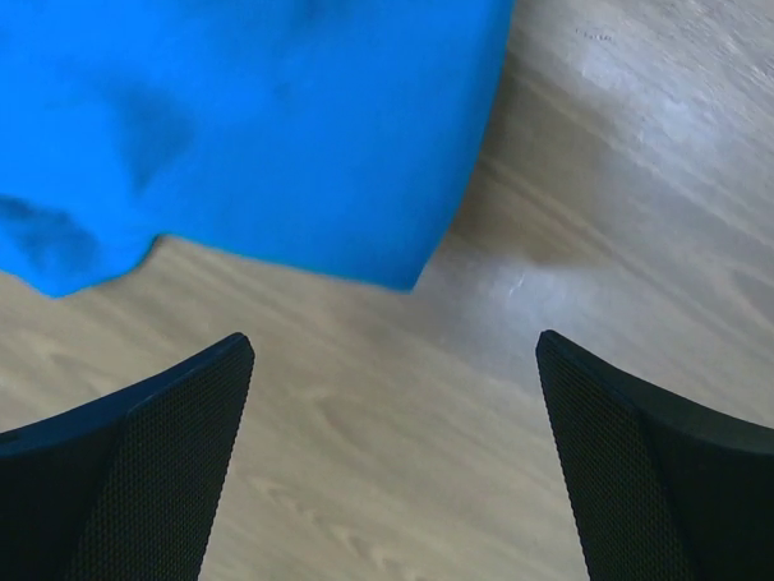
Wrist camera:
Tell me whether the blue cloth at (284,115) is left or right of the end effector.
Left for the blue cloth at (284,115).

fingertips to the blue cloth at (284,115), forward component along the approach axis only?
That'd be 4 centimeters.

